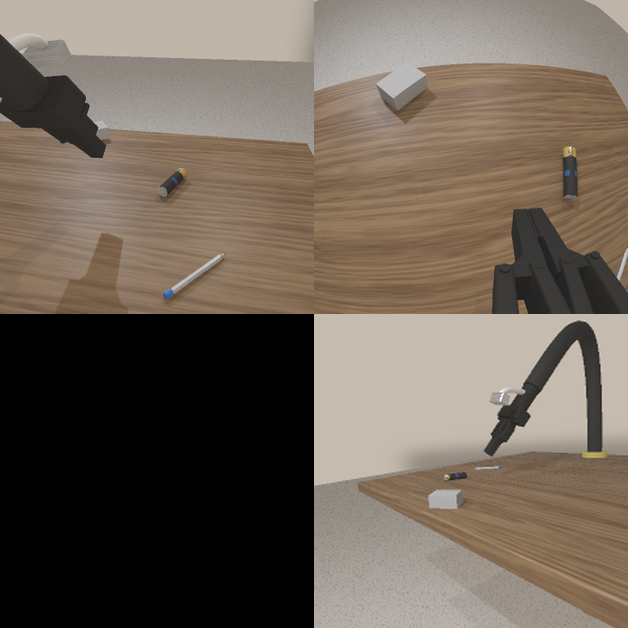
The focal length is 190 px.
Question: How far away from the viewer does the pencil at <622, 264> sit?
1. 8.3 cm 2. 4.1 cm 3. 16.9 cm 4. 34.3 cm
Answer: 3

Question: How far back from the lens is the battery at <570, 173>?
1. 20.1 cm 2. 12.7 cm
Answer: 1

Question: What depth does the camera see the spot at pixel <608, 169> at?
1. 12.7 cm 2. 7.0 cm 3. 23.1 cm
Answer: 3

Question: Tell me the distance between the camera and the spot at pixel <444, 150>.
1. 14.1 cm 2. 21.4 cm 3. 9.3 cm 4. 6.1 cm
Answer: 2

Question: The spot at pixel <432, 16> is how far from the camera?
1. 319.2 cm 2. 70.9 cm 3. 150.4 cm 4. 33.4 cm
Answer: 3

